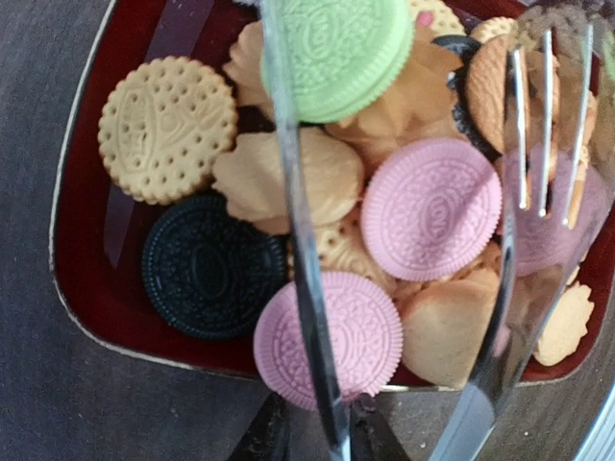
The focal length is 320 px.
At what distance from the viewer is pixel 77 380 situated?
0.104 meters

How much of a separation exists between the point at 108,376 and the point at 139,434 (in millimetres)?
31

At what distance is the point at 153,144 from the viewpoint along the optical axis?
88 mm

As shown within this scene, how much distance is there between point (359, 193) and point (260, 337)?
1.93 inches

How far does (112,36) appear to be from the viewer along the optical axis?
8.0 centimetres

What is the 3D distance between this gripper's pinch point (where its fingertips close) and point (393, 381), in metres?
0.027

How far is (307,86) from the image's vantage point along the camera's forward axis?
0.236ft

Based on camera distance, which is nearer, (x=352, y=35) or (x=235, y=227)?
(x=352, y=35)

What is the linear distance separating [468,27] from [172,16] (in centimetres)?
12.2

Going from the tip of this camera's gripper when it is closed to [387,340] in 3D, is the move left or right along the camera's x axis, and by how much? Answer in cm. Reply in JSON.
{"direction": "right", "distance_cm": 2.1}

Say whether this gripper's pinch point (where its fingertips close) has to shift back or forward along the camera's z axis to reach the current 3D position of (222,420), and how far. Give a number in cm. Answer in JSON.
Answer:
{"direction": "forward", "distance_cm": 2.1}

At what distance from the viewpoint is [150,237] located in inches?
3.55

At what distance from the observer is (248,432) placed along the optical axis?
0.227ft

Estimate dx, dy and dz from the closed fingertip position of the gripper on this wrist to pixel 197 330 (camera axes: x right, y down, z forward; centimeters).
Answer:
(-3.8, -2.5, 0.1)

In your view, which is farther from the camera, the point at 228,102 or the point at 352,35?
the point at 228,102

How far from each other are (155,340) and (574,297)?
169 mm

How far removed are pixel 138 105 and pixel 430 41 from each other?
9.1 cm

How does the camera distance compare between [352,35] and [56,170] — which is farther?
[56,170]

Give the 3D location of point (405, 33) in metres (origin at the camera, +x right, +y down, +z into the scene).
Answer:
(0.020, -0.047, 0.061)

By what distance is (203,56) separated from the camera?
97mm

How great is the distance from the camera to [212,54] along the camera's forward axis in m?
0.097

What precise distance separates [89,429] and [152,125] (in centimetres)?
13.4

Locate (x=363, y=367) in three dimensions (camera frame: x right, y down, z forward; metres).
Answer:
(0.014, 0.038, 0.092)

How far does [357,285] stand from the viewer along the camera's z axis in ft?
0.296

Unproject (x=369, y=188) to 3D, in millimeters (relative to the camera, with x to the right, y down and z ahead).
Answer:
(14, -14, 85)
